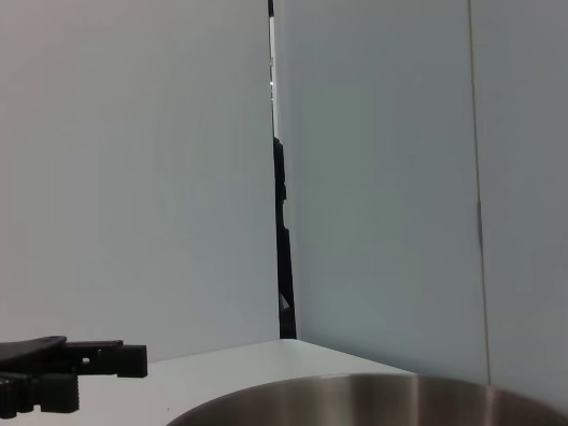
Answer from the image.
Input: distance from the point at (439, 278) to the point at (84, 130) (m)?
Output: 0.498
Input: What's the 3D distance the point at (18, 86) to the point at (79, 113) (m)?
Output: 0.079
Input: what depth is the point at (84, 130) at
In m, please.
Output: 0.874
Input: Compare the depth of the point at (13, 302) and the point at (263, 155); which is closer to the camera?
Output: point at (13, 302)
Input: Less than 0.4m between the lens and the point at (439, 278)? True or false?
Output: false
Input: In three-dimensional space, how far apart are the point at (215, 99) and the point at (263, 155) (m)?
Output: 0.115
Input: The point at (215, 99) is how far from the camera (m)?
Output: 0.974
